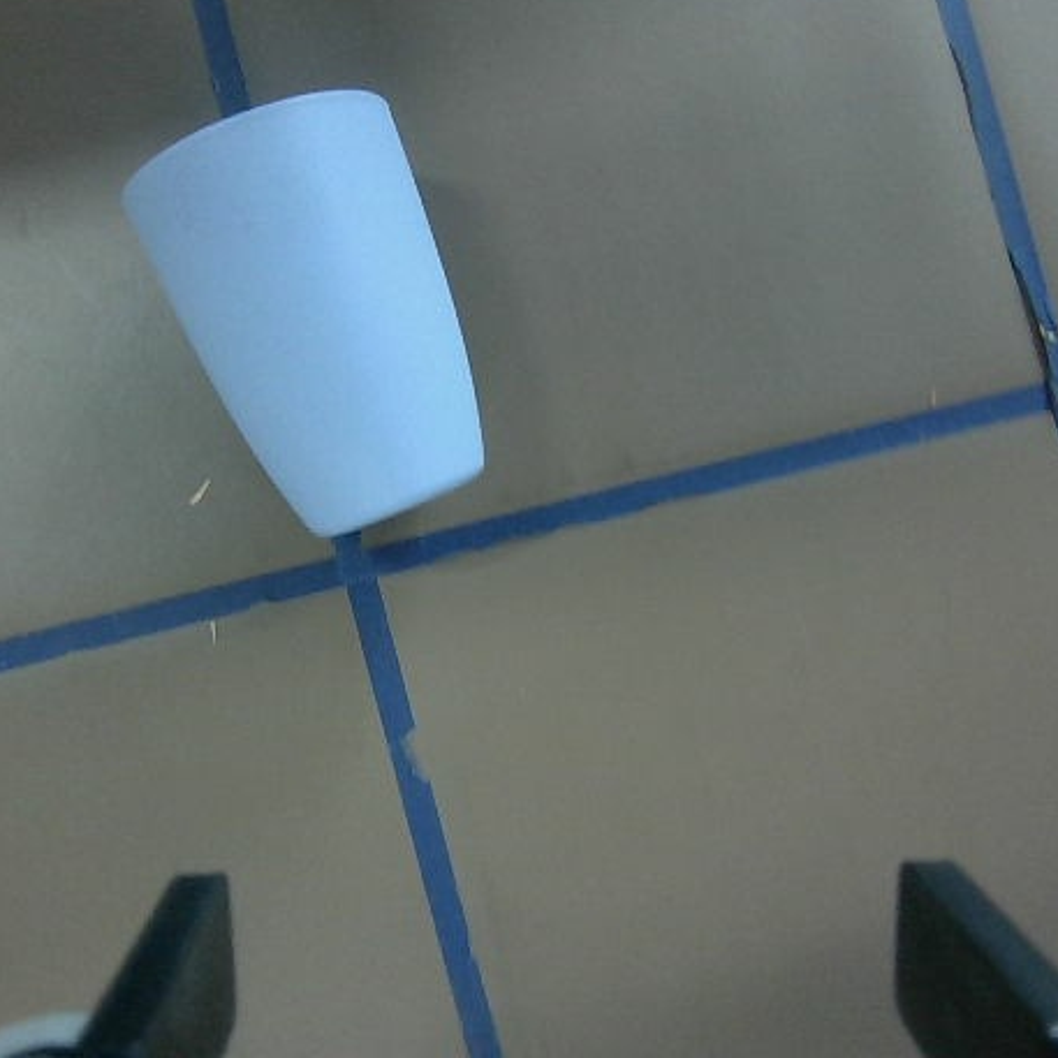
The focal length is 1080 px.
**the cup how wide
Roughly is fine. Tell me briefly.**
About 7 centimeters across.

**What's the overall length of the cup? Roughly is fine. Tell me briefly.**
Best guess, 11 centimeters.

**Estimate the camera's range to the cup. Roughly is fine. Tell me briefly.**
It's roughly 27 centimeters from the lens.

